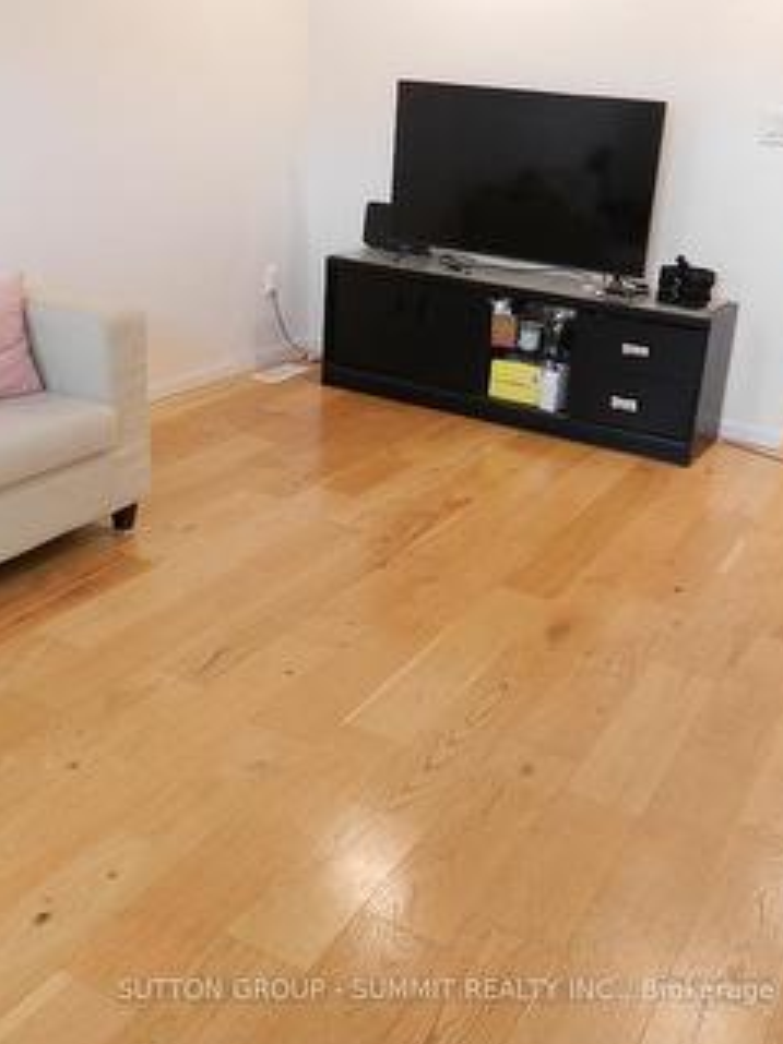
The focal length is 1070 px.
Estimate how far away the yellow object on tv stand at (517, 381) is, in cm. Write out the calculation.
Endpoints: (488, 382), (540, 382)
Physical span ≈ 20.7 cm
Span in the image = 540 - 488 = 52 px
Distance from the camera = focal length × physical span / span in the image = 1070 × 20.7 / 52 = 425.9 cm
